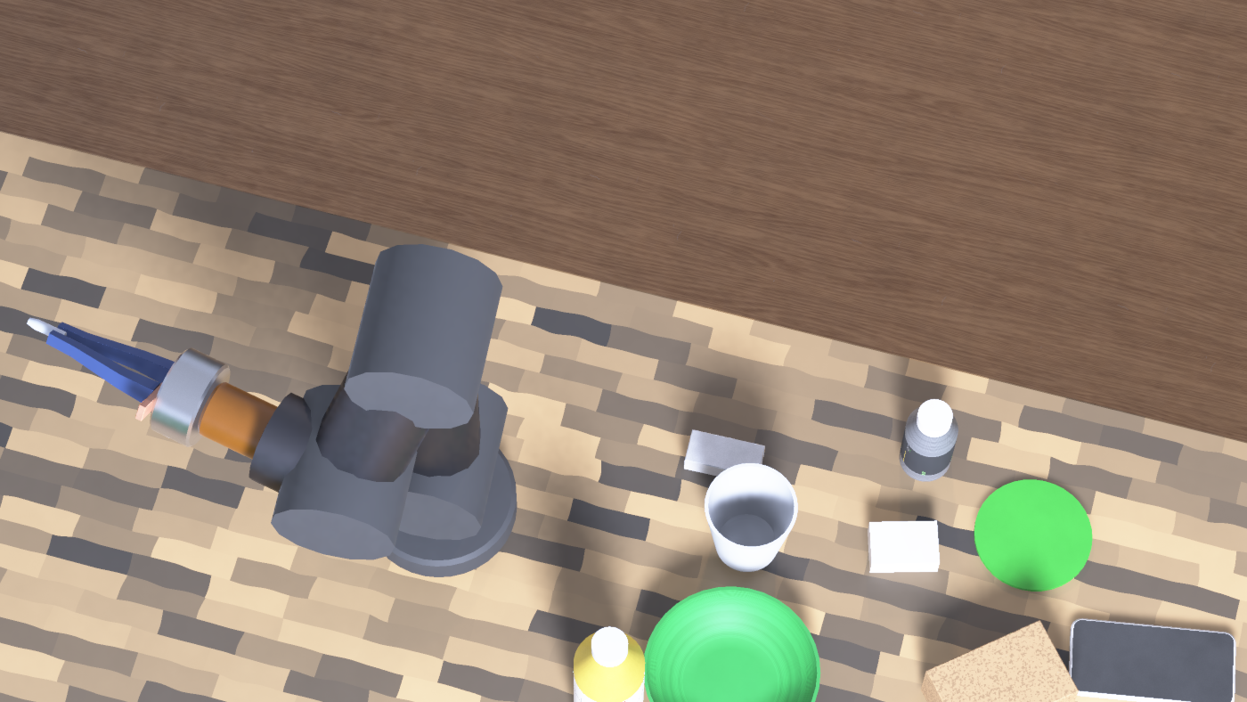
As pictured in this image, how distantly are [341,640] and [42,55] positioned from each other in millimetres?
1211

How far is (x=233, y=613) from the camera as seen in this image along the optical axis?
2.930 m

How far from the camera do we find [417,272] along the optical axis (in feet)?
8.559

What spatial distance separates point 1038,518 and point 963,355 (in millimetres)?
791

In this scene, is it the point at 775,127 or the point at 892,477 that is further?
the point at 775,127

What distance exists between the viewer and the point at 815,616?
9.627ft

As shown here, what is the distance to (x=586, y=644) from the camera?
278.9 cm

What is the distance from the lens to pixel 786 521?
291.6cm

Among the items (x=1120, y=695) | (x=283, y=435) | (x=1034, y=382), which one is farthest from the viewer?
(x=1034, y=382)

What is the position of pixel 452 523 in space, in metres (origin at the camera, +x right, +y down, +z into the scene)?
(-0.144, 0.145, 2.844)

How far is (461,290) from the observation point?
2611 millimetres

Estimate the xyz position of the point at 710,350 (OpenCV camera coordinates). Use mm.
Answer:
(78, 0, 3037)

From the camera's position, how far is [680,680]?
114.32 inches

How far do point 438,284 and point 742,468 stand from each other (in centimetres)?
41.2

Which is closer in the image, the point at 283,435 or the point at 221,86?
the point at 283,435

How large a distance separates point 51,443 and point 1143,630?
0.971 m

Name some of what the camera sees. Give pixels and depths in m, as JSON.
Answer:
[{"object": "box", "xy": [720, 453], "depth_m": 2.974}, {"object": "coaster", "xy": [1032, 535], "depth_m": 2.963}]

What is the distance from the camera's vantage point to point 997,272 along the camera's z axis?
3.790m
